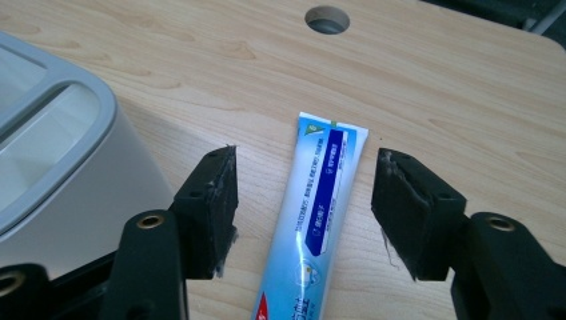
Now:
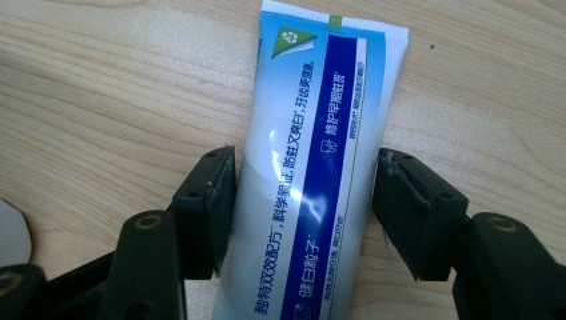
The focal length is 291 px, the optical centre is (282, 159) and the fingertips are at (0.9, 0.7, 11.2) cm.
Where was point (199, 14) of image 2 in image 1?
[268, 116]
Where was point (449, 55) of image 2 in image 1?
[389, 143]
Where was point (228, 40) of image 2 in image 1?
[282, 128]
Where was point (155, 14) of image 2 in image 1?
[248, 114]
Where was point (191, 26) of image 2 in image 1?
[264, 120]
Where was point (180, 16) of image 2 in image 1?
[260, 116]
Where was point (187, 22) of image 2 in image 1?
[263, 119]
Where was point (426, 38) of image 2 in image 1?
[377, 134]
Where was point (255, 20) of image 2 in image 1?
[295, 121]
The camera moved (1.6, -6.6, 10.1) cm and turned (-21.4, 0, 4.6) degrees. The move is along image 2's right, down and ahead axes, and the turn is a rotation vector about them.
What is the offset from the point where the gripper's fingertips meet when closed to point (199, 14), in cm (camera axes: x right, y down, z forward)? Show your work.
Match in image 1: (268, 116)
Lens distortion: small
With the camera's turn undone = (268, 116) rotated by (21.4, 0, -4.6) degrees = (257, -6)
Shift in x = 257 − 199 = 58 px
Pixels from centre = 257 − 282 = -25 px
Depth = (focal length × move right − pixels from centre × move ahead) / shift = (291 × 1.6 − (-25) × 10.1) / 58 = (465.6 − (-252.5)) / 58 = 718.1 / 58 = 12.4 cm
Right of the camera = (x − centre x) × depth / focal length = (199 − 282) × 12.4 / 291 = -3.5 cm
Down from the camera = (y − centre y) × depth / focal length = (14 − 159) × 12.4 / 291 = -6.2 cm
From the fingertips = (right, down, depth) − fingertips = (-3.5, -6.2, 12.4) − (0.9, 0.7, 11.2) = (-4.4, -6.9, 1.2) cm
Is that point where the fingertips would close? no
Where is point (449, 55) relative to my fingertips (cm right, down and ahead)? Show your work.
Match in image 1: (389, 143)
Lens distortion: small
With the camera's turn undone = (389, 143) rotated by (21.4, 0, -4.6) degrees = (394, 16)
Shift in x = 394 − 449 = -55 px
Pixels from centre = 394 − 282 = 112 px
Depth = (focal length × move right − pixels from centre × move ahead) / shift = (291 × 1.6 − 112 × 10.1) / (-55) = (465.6 − 1131.2) / (-55) = -665.6 / (-55) = 12.1 cm
Right of the camera = (x − centre x) × depth / focal length = (449 − 282) × 12.1 / 291 = 6.9 cm
Down from the camera = (y − centre y) × depth / focal length = (55 − 159) × 12.1 / 291 = -4.3 cm
From the fingertips = (right, down, depth) − fingertips = (6.9, -4.3, 12.1) − (0.9, 0.7, 11.2) = (6.0, -5.0, 0.9) cm
Is that point where the fingertips would close? no
